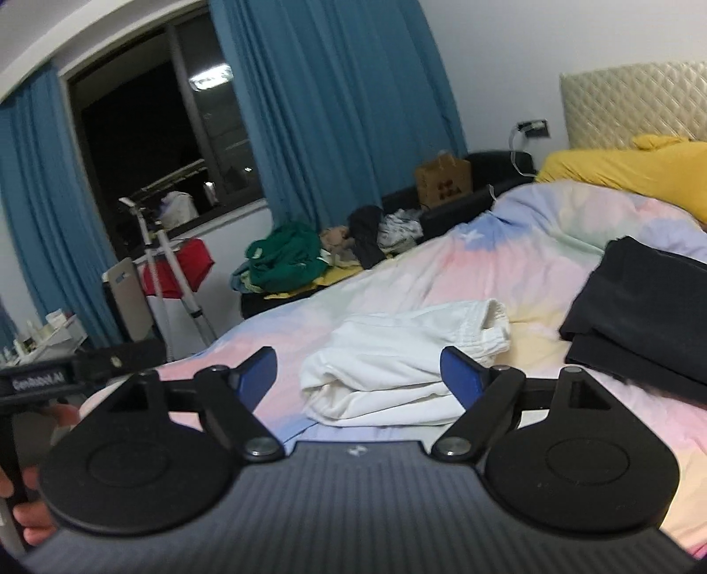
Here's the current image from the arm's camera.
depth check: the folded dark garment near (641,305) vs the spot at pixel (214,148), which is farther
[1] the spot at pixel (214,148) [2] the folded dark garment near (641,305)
1
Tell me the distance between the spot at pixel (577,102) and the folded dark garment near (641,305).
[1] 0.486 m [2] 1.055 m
2
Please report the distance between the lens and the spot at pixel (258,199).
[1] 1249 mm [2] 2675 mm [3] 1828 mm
3
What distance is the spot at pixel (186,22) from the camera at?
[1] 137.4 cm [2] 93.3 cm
1
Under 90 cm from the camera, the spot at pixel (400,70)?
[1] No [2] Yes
1
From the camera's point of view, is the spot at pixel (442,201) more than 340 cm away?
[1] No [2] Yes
1
